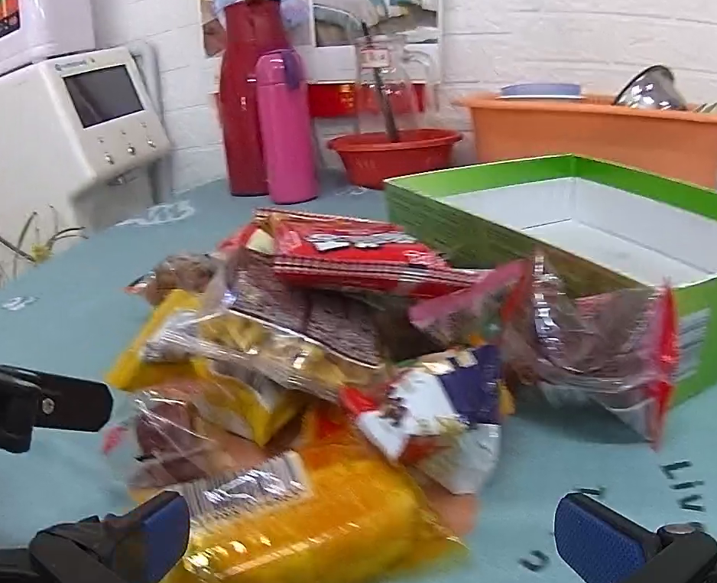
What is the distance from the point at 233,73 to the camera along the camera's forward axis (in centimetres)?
76.5

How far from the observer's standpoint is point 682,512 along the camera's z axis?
0.588ft

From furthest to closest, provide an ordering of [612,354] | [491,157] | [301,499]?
[491,157] > [612,354] > [301,499]

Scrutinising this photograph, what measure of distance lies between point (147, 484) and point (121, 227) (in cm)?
57.8

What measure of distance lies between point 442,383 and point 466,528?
5.4cm

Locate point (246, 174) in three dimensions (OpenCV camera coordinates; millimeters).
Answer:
(-156, -166, 776)

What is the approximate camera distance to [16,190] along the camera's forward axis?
2.817 ft

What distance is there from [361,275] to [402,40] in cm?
63.7

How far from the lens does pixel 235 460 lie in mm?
227

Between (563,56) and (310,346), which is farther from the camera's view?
(563,56)

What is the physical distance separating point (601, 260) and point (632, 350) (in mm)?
225

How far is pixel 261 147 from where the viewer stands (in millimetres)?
770

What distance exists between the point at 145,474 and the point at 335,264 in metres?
0.121

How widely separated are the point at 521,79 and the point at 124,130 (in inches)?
25.41

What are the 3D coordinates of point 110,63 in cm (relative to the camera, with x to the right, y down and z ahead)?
(-44.3, -42.0, 90.0)

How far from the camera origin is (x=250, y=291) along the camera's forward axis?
0.250m

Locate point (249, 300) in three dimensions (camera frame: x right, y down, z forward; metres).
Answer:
(-0.047, 0.003, 0.245)

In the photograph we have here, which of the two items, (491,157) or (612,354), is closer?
(612,354)

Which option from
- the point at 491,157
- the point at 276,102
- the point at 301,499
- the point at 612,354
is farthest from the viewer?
the point at 276,102

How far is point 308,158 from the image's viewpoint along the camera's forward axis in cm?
70.4

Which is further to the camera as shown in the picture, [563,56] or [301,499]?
[563,56]

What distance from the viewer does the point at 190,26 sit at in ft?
2.933

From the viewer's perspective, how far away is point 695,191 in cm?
37.5
